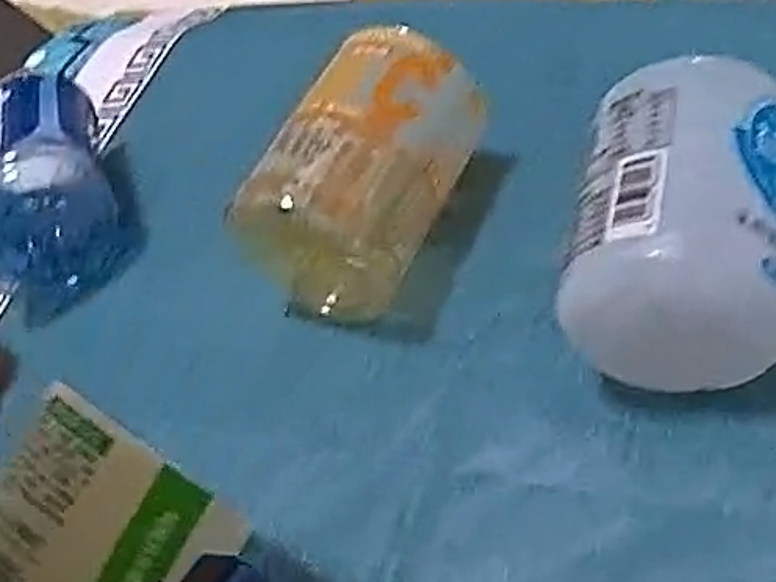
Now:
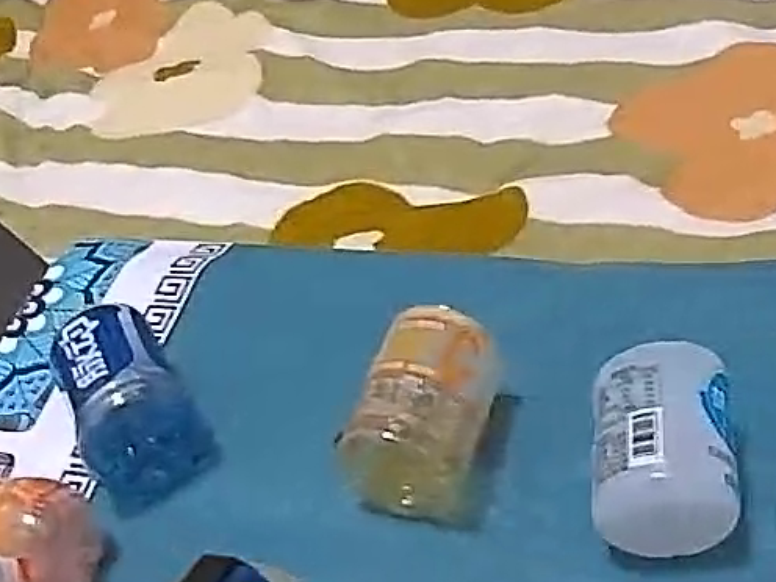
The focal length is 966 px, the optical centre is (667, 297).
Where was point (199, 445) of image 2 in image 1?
[125, 242]
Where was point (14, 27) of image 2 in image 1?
out of view
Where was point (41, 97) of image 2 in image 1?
out of view
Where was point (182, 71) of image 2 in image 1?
out of view
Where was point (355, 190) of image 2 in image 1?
out of view
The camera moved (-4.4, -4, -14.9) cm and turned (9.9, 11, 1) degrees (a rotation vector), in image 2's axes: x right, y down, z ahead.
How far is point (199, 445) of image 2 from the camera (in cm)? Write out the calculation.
Match in image 1: (125, 242)
Lens distortion: too large to triangulate
Depth by eye ≈ 43.5 cm
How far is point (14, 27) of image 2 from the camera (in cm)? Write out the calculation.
Match in image 1: out of view, so can't triangulate
Depth by eye ≈ 112.9 cm
